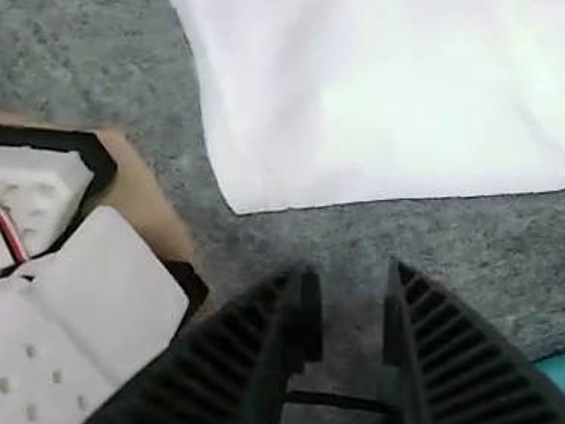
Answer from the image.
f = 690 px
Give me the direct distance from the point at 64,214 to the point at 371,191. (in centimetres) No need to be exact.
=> 9 cm
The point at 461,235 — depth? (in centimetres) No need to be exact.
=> 21 cm
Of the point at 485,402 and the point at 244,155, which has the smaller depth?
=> the point at 485,402
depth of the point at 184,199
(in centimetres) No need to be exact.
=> 22 cm
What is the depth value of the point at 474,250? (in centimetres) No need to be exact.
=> 21 cm
